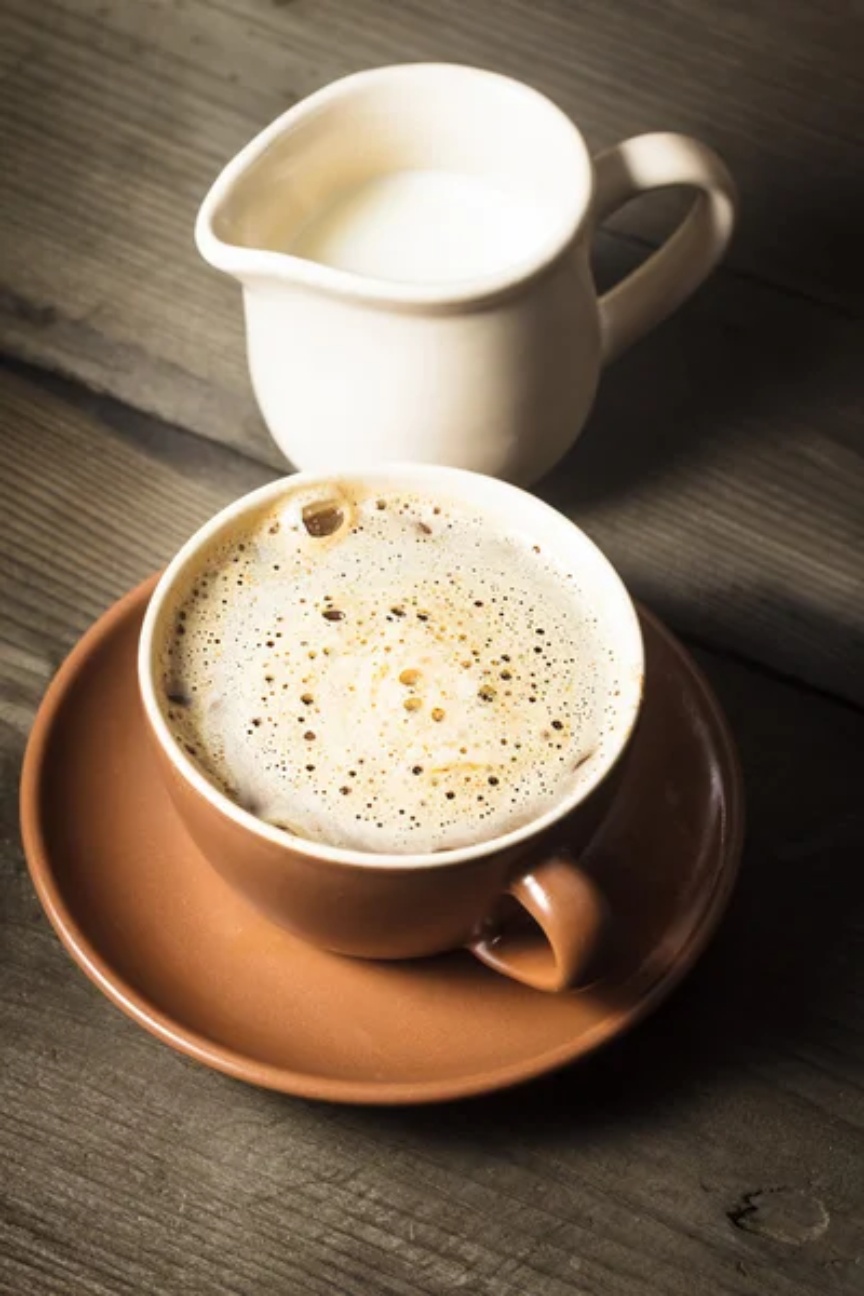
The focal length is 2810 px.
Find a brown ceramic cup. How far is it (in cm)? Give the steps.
Pixel: (437, 888)
Endpoints: (333, 478), (497, 970)
Size in pixels = √((497 - 333)² + (970 - 478)²) = 519 px
Actual size ≈ 9.3 cm
Depth = focal length · actual size / size in pixels = 2810 · 9.3 / 519 = 50.4 cm
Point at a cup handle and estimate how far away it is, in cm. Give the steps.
Pixel: (679, 247)
Endpoints: (612, 359), (681, 137)
Size in pixels = √((681 - 612)² + (359 - 137)²) = 232 px
Actual size ≈ 5.1 cm
Depth = focal length · actual size / size in pixels = 2810 · 5.1 / 232 = 61.8 cm
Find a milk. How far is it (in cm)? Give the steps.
Pixel: (424, 227)
Endpoints: (292, 240), (547, 223)
Size in pixels = √((547 - 292)² + (240 - 223)²) = 256 px
Actual size ≈ 5.6 cm
Depth = focal length · actual size / size in pixels = 2810 · 5.6 / 256 = 61.5 cm
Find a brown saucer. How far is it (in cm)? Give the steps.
Pixel: (333, 996)
Endpoints: (35, 880), (716, 919)
Size in pixels = √((716 - 35)² + (919 - 880)²) = 682 px
Actual size ≈ 12.9 cm
Depth = focal length · actual size / size in pixels = 2810 · 12.9 / 682 = 53.2 cm
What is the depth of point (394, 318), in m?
0.564
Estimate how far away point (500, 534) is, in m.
0.559
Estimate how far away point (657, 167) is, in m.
0.600
